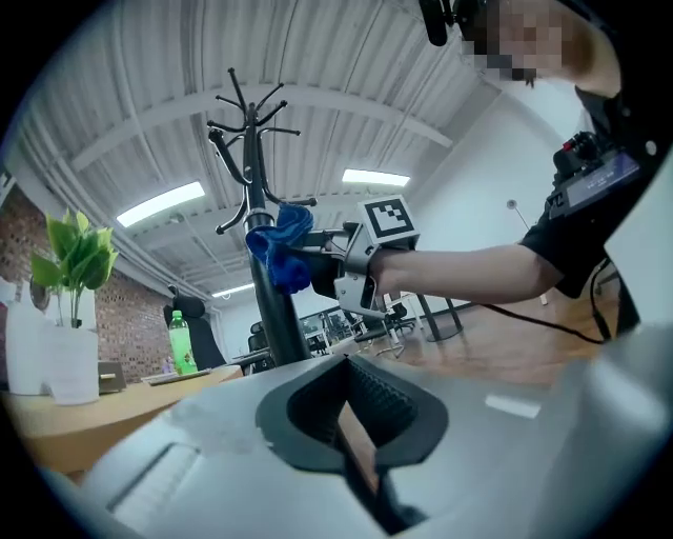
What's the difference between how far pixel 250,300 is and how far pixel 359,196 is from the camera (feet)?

5.3 ft

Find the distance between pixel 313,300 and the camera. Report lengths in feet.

17.6 ft

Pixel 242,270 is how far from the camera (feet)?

11.3 ft

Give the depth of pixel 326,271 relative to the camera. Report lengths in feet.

0.7 ft

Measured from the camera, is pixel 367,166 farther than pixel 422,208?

No

